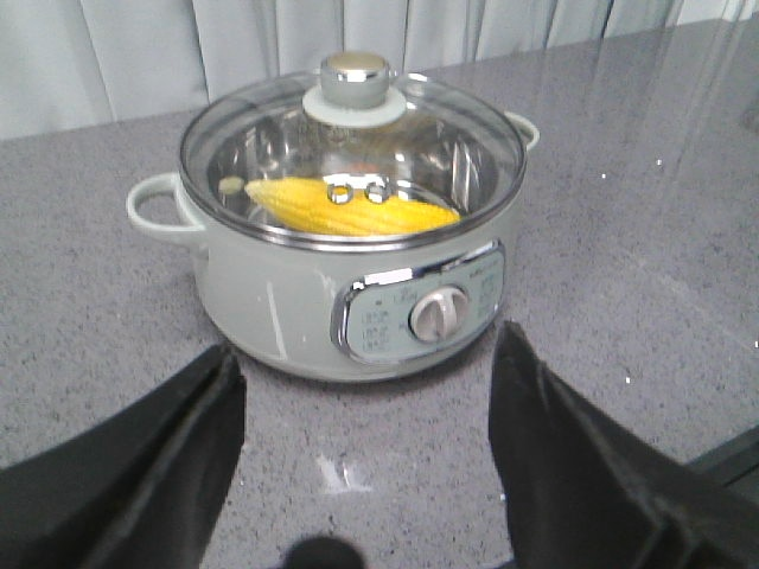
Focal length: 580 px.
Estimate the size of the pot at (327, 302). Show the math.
Real size: about 23.0 cm
Opposite edges: (180, 152), (505, 285)
Size in pixels = sqrt((505 - 180)^2 + (285 - 152)^2) = 351 px
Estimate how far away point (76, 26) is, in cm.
63.6
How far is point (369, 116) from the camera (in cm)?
37.0
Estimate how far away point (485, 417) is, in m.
0.393
